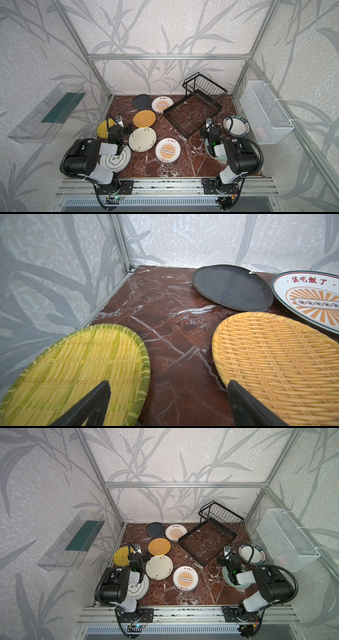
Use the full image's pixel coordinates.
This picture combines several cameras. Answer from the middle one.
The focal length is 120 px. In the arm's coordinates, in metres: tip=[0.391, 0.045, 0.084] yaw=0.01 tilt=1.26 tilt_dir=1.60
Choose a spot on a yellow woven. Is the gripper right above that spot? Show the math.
Yellow woven: pixel (82, 369)
Going straight down, the gripper lands at: (171, 410)
Gap right in the picture ≈ -0.127 m
Gap up in the picture ≈ 0.045 m
Picture right, in the arm's axes = (cos(yaw), sin(yaw)) = (cos(0.01), sin(0.01)) = (1.000, 0.010)
Picture up, in the arm's axes = (-sin(yaw), cos(yaw)) = (-0.010, 1.000)
Move = gap right × picture right + gap up × picture up = -0.127 × (1.000, 0.010) + 0.045 × (-0.010, 1.000) = (-0.127, 0.044) m
Goal = tip + move = (0.391, 0.045) + (-0.127, 0.044) = (0.264, 0.089) m
Length of the move = √((-0.127)² + 0.044²) = 0.134 m
Lined up (within 0.02 m)? 0.134 ≥ 0.02, so no
